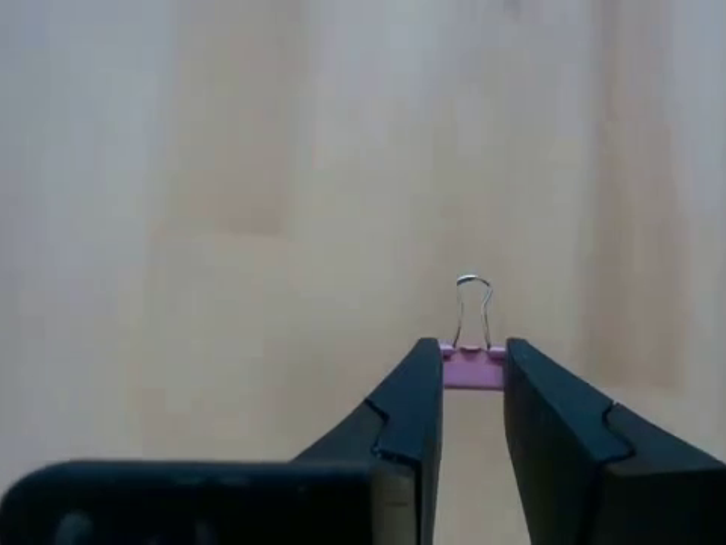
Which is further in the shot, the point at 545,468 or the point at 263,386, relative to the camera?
the point at 263,386

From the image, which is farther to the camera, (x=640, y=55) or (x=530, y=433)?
(x=640, y=55)

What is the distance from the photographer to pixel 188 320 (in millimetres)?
160

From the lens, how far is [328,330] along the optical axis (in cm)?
15.6

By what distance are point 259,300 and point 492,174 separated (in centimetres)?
8.5

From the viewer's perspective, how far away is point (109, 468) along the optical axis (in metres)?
0.04

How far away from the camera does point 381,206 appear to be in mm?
158

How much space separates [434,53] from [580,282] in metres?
0.09

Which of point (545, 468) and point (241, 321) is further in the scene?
point (241, 321)

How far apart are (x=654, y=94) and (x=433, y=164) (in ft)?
0.26

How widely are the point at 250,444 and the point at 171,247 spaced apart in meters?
0.07

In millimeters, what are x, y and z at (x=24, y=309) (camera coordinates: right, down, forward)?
(-106, 12, 164)

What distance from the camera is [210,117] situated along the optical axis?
0.16 meters

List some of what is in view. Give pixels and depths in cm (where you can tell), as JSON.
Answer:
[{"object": "silver wire handle", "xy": [489, 317]}, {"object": "pale wooden table", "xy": [152, 227], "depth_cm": 16.3}]

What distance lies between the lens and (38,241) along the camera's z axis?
165 mm

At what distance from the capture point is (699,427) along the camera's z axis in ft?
0.47

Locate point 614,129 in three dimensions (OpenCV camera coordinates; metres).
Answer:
(0.083, -0.047, 0.153)

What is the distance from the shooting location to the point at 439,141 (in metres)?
0.16
